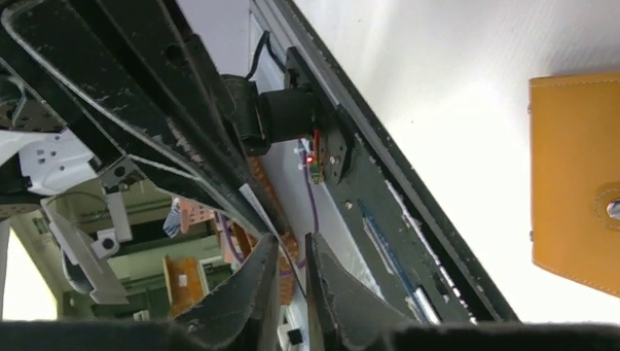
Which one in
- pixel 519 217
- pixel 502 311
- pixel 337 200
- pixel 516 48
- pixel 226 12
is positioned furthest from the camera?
pixel 226 12

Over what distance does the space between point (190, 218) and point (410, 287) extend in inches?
28.02

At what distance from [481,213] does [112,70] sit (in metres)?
0.248

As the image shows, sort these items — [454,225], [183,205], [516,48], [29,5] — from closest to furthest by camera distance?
[29,5] < [516,48] < [454,225] < [183,205]

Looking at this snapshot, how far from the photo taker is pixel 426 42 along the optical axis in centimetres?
33.2

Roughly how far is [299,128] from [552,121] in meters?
0.335

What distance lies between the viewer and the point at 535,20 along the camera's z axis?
0.240m

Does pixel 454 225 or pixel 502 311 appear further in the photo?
pixel 454 225

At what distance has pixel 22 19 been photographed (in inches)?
5.74

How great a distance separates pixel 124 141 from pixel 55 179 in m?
0.323

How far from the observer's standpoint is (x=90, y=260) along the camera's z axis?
2.550 feet

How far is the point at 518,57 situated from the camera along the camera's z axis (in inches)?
10.03

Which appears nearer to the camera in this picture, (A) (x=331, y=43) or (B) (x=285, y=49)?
(A) (x=331, y=43)

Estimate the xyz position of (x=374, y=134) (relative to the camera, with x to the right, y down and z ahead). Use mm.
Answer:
(62, -39, 433)

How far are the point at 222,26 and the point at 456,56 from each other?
1.844 feet

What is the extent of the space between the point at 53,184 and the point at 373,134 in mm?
339

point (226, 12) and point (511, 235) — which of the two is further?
point (226, 12)

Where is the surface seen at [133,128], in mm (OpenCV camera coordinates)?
(-67, -18, 166)

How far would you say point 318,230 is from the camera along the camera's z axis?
63.5cm

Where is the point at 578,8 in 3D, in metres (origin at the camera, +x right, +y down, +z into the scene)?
(0.128, -0.079, 0.217)

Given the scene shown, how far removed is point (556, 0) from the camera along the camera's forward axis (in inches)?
8.92

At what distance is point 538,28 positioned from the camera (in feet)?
0.785

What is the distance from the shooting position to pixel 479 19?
0.278 metres
